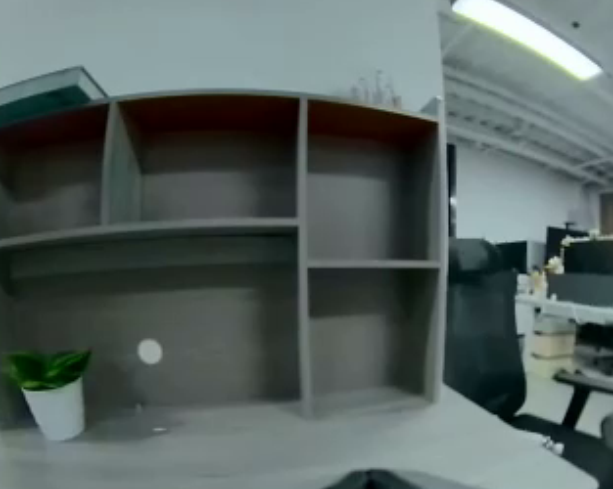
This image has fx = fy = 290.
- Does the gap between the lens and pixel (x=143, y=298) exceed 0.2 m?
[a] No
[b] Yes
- b
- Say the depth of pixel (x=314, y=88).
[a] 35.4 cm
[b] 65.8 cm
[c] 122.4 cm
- b
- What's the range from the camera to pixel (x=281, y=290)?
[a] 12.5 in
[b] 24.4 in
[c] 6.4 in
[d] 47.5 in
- b
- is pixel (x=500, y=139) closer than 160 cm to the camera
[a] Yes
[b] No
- b
